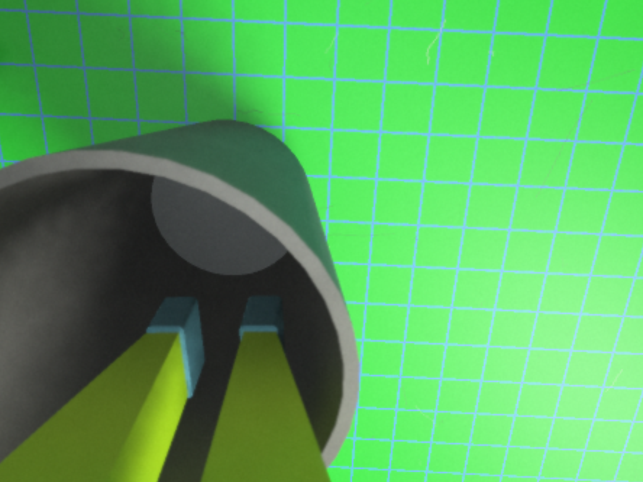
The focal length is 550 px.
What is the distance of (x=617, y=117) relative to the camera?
191 millimetres

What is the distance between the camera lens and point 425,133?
19.4 cm

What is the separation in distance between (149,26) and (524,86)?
0.128 meters

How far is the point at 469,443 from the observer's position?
24.6 centimetres

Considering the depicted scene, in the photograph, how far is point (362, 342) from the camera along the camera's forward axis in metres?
0.227

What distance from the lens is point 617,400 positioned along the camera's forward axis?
235 millimetres

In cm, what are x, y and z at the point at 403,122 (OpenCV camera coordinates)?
(2.9, -4.2, 19.3)

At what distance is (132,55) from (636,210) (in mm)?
188

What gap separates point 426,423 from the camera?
242 millimetres

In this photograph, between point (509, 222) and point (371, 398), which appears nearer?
point (509, 222)

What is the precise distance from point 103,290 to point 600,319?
0.613 feet

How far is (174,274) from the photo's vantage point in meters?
0.200

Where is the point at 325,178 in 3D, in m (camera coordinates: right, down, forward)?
(0.001, -0.023, 0.201)

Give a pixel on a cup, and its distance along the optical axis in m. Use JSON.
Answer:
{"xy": [109, 272], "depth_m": 0.172}

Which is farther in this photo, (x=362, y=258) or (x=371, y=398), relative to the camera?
(x=371, y=398)

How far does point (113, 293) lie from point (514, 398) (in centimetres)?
17.0

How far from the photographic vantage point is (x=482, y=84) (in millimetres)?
188
